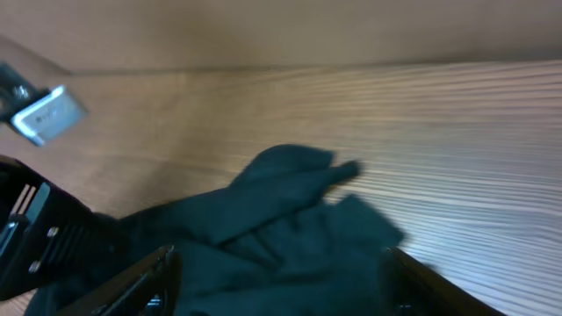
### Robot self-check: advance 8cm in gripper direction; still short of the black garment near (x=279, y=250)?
yes

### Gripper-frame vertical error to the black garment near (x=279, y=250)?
down 12.9cm

